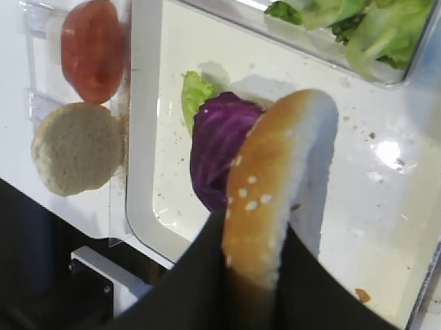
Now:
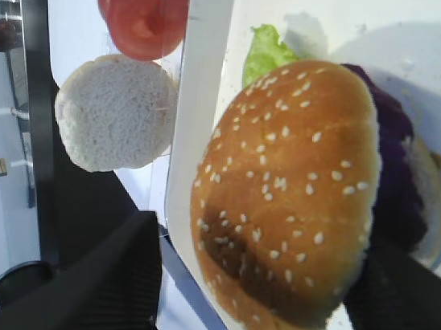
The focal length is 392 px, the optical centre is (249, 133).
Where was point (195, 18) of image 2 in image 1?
[137, 69]
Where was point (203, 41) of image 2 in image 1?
[142, 84]
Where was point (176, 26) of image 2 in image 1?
[115, 76]
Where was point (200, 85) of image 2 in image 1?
[143, 115]
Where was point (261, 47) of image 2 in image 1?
[191, 85]
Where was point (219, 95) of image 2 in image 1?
[158, 120]
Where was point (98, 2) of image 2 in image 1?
[63, 68]
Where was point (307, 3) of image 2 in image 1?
[213, 54]
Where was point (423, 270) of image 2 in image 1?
on the gripper
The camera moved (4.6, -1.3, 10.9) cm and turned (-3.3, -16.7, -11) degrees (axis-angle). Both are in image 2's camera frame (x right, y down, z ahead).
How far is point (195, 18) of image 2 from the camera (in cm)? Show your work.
Match in image 1: (137, 69)
Lens distortion: small
With the camera's turn undone = (137, 69) rotated by (3.3, 16.7, 11) degrees = (269, 39)
Disparity in x = 269 − 195 = 74 px
Pixels from centre = 269 − 249 = 20 px
Depth = (focal length × move right − pixels from centre × move ahead) / disparity = (392 × 4.6 − 20 × 10.9) / 74 = (1803.2 − 218) / 74 = 1585.2 / 74 = 21.4 cm
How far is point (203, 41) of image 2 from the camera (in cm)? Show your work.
Match in image 1: (142, 84)
Lens distortion: small
With the camera's turn undone = (142, 84) rotated by (3.3, 16.7, 11) degrees = (271, 54)
Disparity in x = 271 − 203 = 68 px
Pixels from centre = 271 − 249 = 22 px
Depth = (focal length × move right − pixels from centre × move ahead) / disparity = (392 × 4.6 − 22 × 10.9) / 68 = (1803.2 − 239.8) / 68 = 1563.4 / 68 = 23.0 cm
